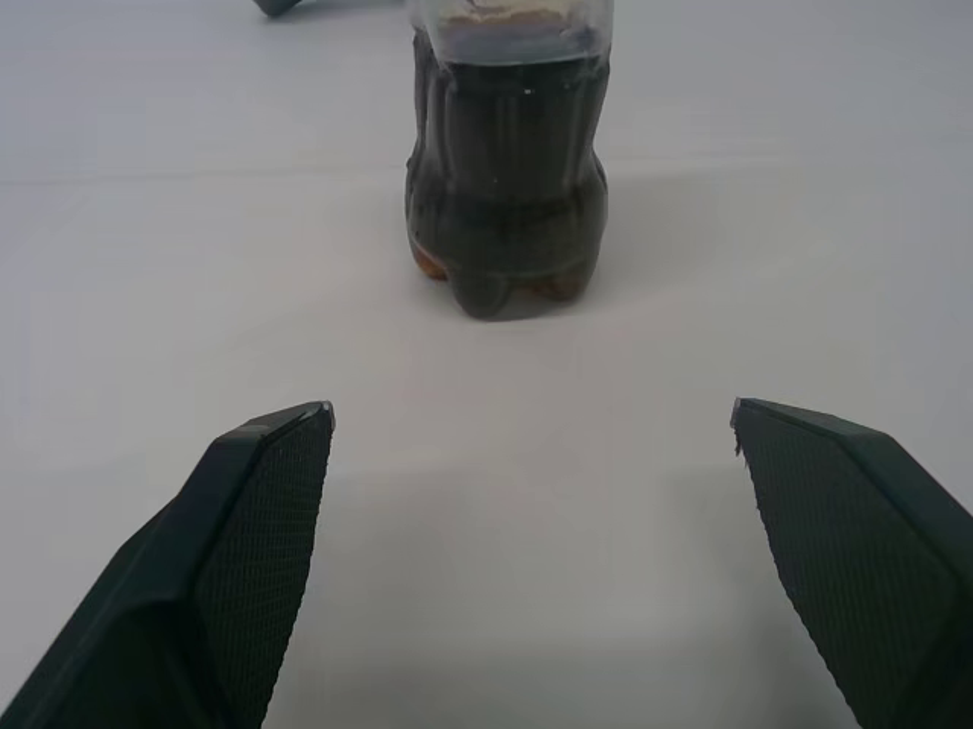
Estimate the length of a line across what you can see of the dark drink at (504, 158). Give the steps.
Physical size ≈ 5.3 cm
Edge pixels: (410, 157), (598, 160)
Size in the image = √((598 - 410)² + (160 - 157)²) = 188 px
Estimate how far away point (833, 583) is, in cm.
7.4
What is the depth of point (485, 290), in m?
0.176
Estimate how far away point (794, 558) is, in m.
0.084
